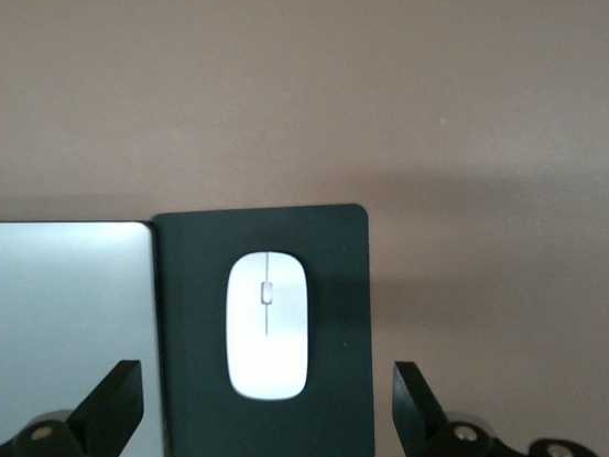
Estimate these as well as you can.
- the mouse at 265,323 depth from viewpoint: 306 millimetres.
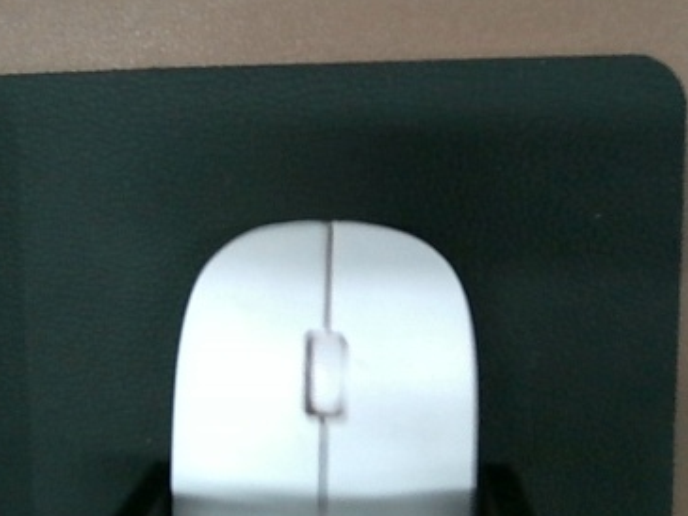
- the white mouse at 325,390 depth from viewpoint: 137 millimetres.
